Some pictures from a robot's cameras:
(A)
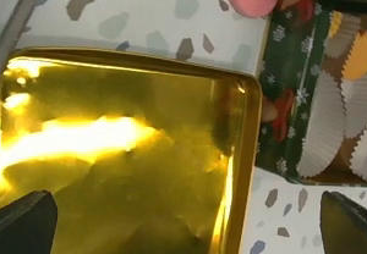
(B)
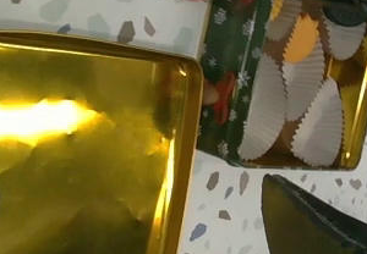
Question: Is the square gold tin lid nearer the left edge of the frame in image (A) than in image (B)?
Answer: no

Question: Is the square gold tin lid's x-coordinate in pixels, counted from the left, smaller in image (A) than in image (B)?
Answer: no

